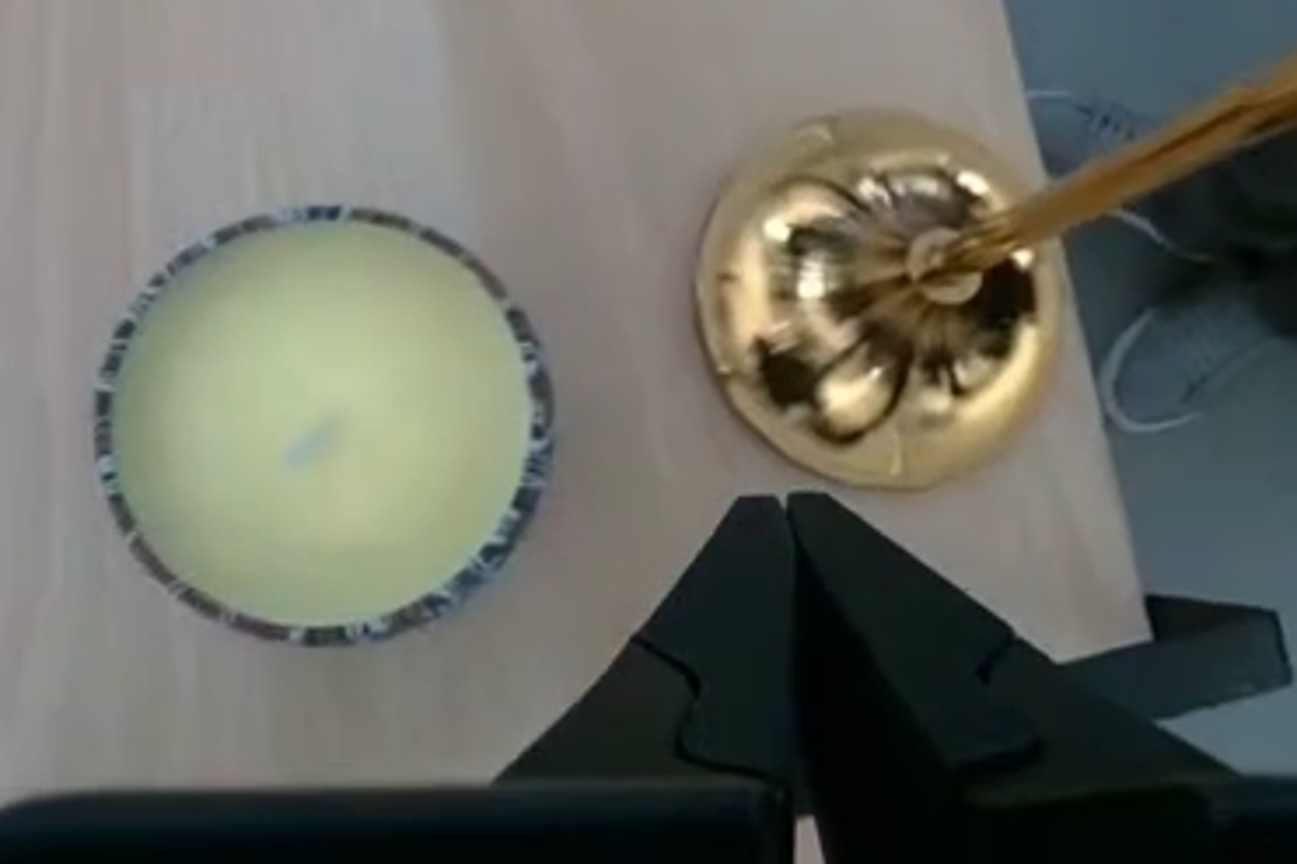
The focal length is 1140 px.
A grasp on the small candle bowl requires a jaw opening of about 6 cm.
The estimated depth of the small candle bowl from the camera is 15 cm.
